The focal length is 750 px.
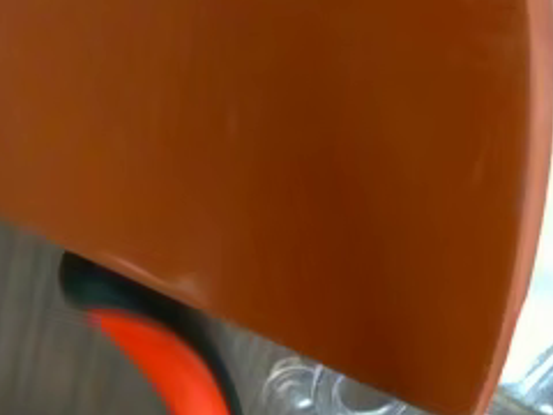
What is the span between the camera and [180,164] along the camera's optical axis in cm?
10.0

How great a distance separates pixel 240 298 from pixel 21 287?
0.06 meters

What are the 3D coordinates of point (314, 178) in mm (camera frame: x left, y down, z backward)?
(-5, -3, -94)

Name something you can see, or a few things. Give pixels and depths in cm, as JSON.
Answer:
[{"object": "spatula blade", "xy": [250, 97], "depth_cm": 9.4}]

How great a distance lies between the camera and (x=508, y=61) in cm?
8.4

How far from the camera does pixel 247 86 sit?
0.09 meters

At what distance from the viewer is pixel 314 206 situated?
9.5 cm

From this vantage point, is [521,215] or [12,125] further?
[12,125]

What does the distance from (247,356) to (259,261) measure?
0.162 feet

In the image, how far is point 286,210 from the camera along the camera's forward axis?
9.6 cm

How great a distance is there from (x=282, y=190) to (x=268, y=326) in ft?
0.06

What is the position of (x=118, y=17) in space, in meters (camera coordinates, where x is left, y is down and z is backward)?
(0.020, -0.024, -0.098)

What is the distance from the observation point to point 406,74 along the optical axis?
88mm

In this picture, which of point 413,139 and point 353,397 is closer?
point 413,139

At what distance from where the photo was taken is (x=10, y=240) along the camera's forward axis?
13.3 centimetres

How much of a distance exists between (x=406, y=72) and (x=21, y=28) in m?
0.05

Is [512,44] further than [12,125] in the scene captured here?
No

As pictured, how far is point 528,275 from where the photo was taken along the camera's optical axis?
0.09 metres
